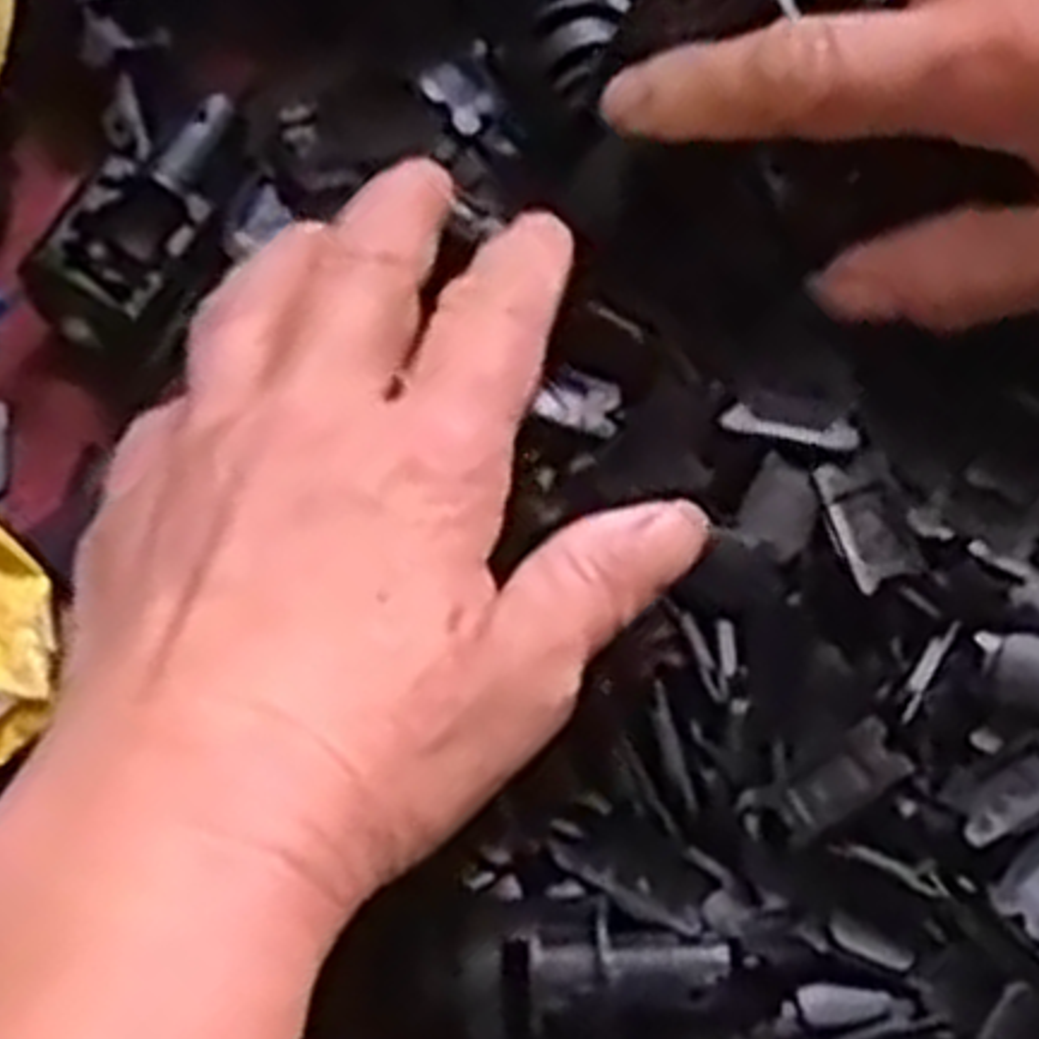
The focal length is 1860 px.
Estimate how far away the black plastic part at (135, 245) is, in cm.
36.0
